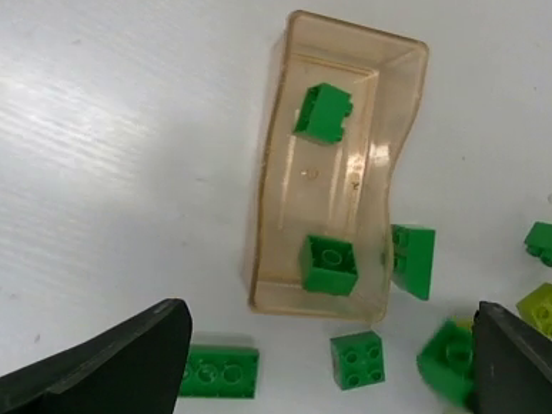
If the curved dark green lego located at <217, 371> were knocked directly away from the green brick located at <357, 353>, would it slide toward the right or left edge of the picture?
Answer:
Left
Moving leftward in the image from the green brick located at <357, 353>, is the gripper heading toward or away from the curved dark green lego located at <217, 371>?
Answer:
Toward
